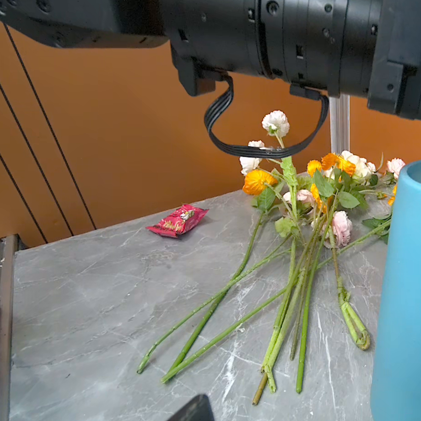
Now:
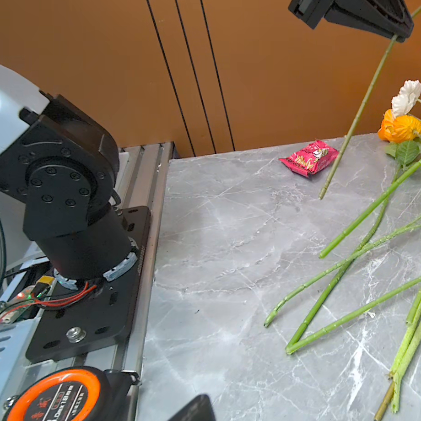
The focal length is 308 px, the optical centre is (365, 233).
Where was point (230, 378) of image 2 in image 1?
[110, 415]
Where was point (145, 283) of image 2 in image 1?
[1, 370]
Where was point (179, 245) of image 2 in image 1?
[39, 326]
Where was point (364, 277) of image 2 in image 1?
[234, 304]
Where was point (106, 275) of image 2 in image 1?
out of view
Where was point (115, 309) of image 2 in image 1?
out of view
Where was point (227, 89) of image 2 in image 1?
[79, 173]
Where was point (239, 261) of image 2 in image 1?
[110, 323]
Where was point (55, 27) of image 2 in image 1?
out of view
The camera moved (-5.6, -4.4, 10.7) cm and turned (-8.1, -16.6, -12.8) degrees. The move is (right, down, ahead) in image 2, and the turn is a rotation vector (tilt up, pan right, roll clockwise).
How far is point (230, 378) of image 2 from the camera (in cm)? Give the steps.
Match in image 1: (110, 415)
Lens distortion: small, but non-square pixels can throw off triangulation
Depth ≈ 24.8 cm
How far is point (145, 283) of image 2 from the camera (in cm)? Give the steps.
Match in image 1: (1, 370)
Lens distortion: small, but non-square pixels can throw off triangulation
Depth ≈ 31.7 cm
